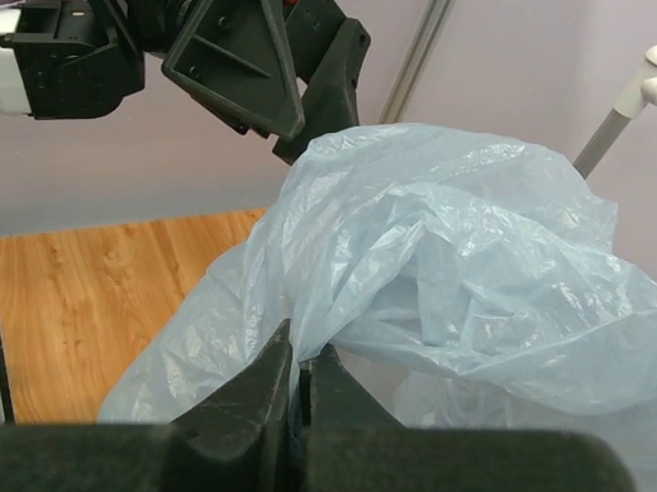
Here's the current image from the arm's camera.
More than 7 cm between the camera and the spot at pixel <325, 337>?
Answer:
Yes
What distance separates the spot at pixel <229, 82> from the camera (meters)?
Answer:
Somewhere near 0.275 m.
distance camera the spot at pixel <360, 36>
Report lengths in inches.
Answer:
Somewhere near 13.9 in.
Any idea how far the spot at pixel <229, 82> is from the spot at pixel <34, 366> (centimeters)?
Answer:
About 57.8 cm, straight-line.
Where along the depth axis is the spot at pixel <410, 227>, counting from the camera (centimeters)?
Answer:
The camera is 14.7 cm from the spot at pixel <410, 227>.
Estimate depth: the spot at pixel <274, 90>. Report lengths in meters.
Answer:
Looks like 0.263 m.
